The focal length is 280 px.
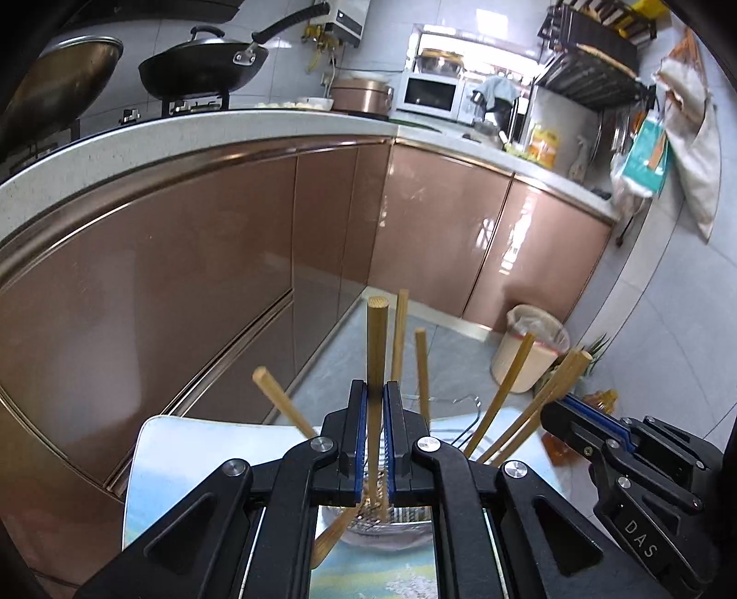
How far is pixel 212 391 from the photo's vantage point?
432 mm

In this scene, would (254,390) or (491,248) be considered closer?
(254,390)

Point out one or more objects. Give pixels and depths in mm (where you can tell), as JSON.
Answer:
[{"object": "wire holder", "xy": [454, 417]}, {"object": "black wok", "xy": [203, 69]}, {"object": "small table", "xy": [194, 443], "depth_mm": 279}, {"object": "bin", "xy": [511, 357]}]

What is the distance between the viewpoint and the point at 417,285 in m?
1.199

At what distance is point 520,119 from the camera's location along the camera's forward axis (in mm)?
1121

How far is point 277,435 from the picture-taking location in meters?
0.321

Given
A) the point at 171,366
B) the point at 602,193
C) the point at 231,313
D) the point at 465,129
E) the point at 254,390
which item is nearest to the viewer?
the point at 171,366

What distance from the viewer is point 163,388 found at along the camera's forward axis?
1.042 ft

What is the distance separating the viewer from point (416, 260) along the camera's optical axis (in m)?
1.132

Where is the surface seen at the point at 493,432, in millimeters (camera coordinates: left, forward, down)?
(-178, 371, 176)

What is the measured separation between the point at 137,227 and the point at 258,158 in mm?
214

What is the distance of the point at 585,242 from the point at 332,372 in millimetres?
1063

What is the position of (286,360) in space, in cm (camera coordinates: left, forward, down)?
(23.1, 71.8, 12.1)

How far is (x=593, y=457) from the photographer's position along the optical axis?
0.089m

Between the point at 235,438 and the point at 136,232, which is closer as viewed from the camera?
the point at 136,232

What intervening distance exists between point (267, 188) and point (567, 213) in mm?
956

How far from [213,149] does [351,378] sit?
84.7 centimetres

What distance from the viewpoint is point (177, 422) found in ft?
0.954
